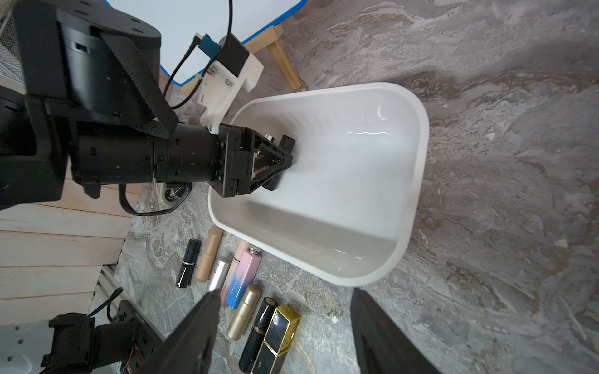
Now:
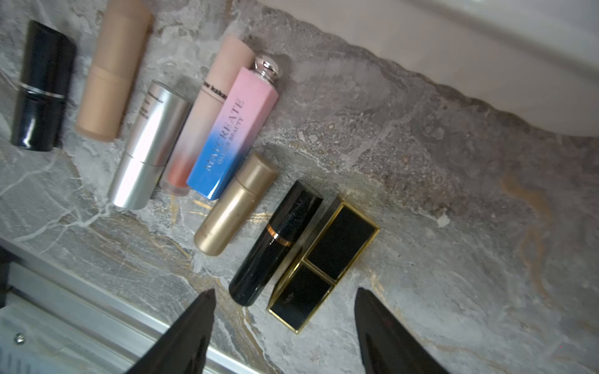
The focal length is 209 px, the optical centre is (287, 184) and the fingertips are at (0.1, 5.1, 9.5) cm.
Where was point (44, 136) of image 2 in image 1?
[185, 280]
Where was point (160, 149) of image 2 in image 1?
[219, 285]
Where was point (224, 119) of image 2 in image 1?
[238, 271]
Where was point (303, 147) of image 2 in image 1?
[271, 280]
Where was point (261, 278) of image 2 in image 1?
[251, 354]
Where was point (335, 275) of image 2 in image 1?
[276, 350]
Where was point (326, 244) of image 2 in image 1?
[272, 331]
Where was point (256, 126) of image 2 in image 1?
[249, 273]
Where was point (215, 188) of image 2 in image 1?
[234, 303]
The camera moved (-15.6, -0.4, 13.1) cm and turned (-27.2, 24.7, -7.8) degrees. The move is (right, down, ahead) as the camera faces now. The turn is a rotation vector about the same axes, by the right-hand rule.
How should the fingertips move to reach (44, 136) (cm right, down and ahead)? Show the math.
In image 1: (185, 280)
Lens distortion: small, but non-square pixels can throw off triangulation
Depth ≈ 14.8 cm
Right of the camera ≈ -17.3 cm
Down from the camera ≈ -3.2 cm
Offset = (right, down, depth) − fingertips = (-17.3, -3.2, 14.8) − (0.1, 5.1, 9.5) = (-17.4, -8.3, 5.3) cm
Between the fingers? no
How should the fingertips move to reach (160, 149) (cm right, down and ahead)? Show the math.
In image 1: (219, 285)
Lens distortion: small
Corrected for the turn = (219, 285) rotated by (27.2, -24.7, 7.8) degrees = (100, 171)
Parallax in x = 100 − 160 = -60 px
Pixels from centre = 100 − 287 = -187 px
Depth = (focal length × move right − pixels from centre × move ahead) / parallax = (209 × (-15.6) − (-187) × 13.1) / (-60) = (-3260.4 − (-2449.7)) / (-60) = -810.7 / (-60) = 13.5 cm
Right of the camera ≈ -8.2 cm
Down from the camera ≈ -2.1 cm
Offset = (right, down, depth) − fingertips = (-8.2, -2.1, 13.5) − (0.1, 5.1, 9.5) = (-8.3, -7.2, 4.0) cm
Between the fingers? no
